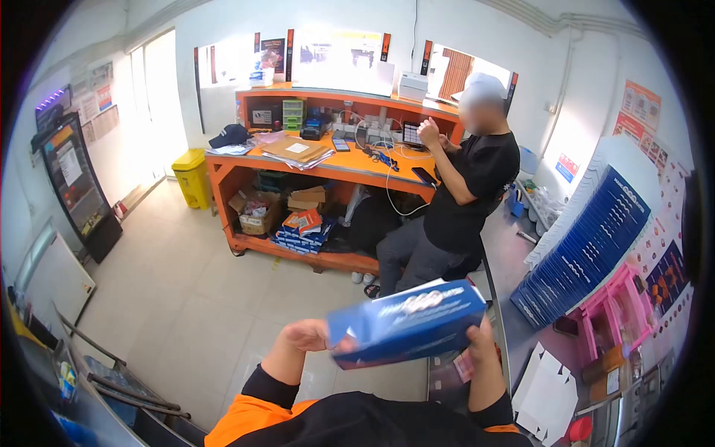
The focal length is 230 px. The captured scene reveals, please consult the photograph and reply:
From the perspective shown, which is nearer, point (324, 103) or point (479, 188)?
point (479, 188)

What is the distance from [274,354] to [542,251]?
2.770ft

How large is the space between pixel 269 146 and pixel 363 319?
3.776 ft

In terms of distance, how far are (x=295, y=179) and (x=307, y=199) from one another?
236 millimetres

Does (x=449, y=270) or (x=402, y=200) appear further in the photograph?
(x=402, y=200)

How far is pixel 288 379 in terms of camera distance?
12.44 inches

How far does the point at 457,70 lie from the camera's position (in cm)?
206.1

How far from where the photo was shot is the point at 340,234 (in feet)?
6.255

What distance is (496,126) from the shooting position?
2.487 feet

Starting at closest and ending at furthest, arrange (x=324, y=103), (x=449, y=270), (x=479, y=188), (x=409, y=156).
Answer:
(x=479, y=188) → (x=449, y=270) → (x=409, y=156) → (x=324, y=103)

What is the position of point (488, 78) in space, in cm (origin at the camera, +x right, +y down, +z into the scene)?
(56.7, -61.5, 66.2)

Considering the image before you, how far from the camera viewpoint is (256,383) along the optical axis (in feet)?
1.059

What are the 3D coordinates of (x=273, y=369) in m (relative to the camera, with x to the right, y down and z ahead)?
(-0.128, 0.236, 0.312)

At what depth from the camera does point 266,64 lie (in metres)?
1.162

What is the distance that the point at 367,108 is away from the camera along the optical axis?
1526 millimetres

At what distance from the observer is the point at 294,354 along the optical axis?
319 mm

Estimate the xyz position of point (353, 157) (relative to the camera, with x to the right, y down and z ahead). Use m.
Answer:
(0.017, -0.384, 1.207)

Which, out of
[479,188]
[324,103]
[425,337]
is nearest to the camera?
[425,337]

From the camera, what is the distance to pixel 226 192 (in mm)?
1500

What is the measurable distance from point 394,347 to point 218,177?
1.494 meters

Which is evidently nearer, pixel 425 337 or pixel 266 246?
pixel 425 337

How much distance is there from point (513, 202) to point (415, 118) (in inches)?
31.21

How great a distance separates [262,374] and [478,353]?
0.369 metres
